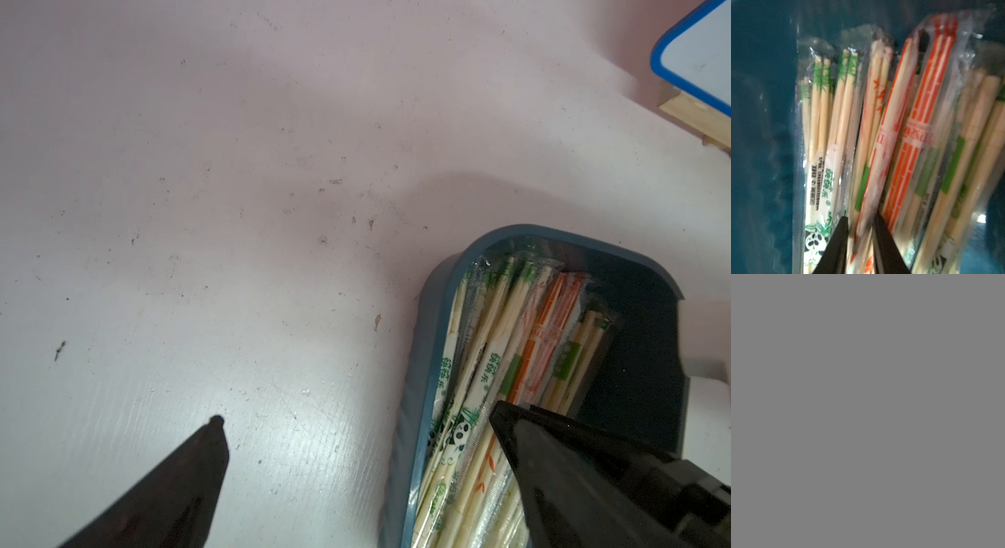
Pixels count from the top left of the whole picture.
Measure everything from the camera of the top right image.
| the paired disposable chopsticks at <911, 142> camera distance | 8 cm |
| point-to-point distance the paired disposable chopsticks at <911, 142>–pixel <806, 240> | 10 cm |
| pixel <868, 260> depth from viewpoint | 10 cm |
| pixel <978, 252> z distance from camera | 9 cm |
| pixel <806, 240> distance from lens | 11 cm |
